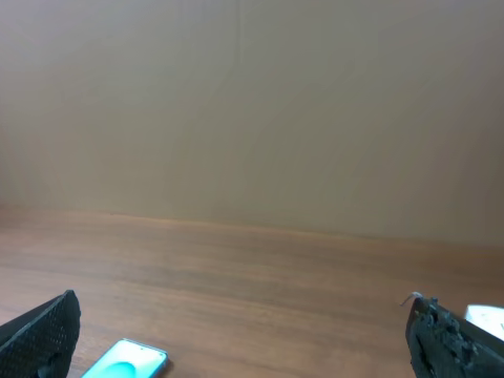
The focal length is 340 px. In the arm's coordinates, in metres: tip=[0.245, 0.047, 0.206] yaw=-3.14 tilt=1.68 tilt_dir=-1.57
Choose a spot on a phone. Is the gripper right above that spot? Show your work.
Phone: at (132, 360)
Spot straight below the gripper: below the picture
Offset right in the picture ≈ -0.129 m
Offset up in the picture ≈ 0.200 m
Picture right, in the arm's axes = (cos(yaw), sin(yaw)) = (cos(-3.14), sin(-3.14)) = (-1.000, -0.002)
Picture up, in the arm's axes = (-sin(yaw), cos(yaw)) = (0.002, -1.000)
Move = offset right × picture right + offset up × picture up = -0.129 × (-1.000, -0.002) + 0.200 × (0.002, -1.000) = (0.129, -0.200) m
Goal = tip + move = (0.245, 0.047) + (0.129, -0.200) = (0.374, -0.153) m
Distance to move = √(0.129² + (-0.200)²) = 0.238 m
Lined up (within 0.02 m)? 0.238 ≥ 0.02, so no
